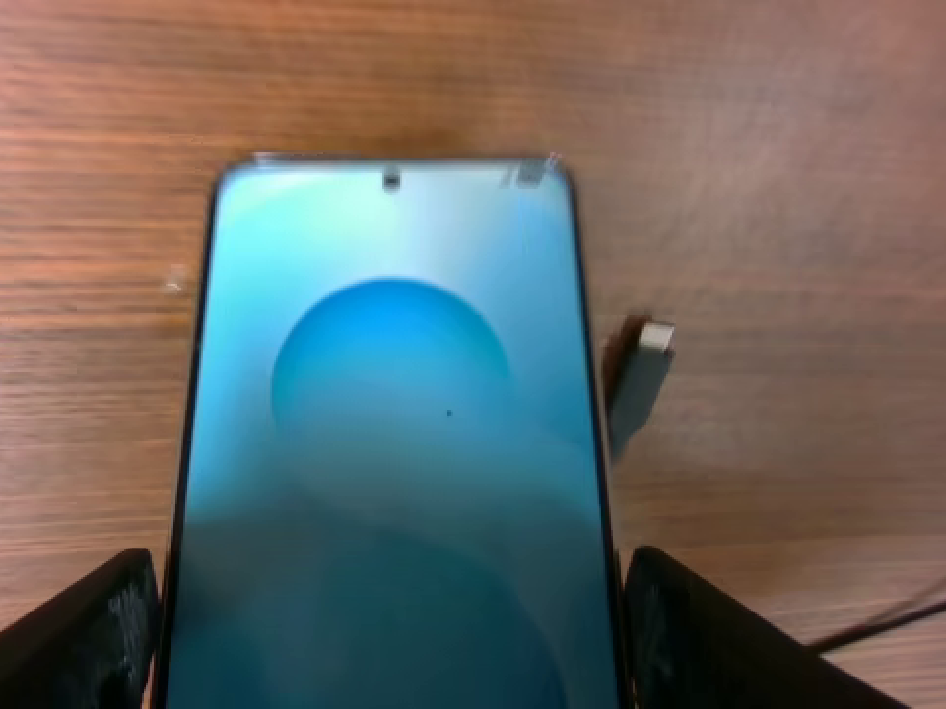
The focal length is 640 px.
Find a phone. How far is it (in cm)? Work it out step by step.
Pixel: (393, 396)
Opposite edges: (187, 420), (612, 452)
Apparent span = √((612 − 187)² + (452 − 420)²) = 426 px
Actual span ≈ 5.8 cm
Depth = focal length × actual span / apparent span = 640 × 5.8 / 426 = 8.7 cm
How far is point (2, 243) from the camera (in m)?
0.128
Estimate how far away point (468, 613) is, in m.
0.082
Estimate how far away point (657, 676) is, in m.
0.084
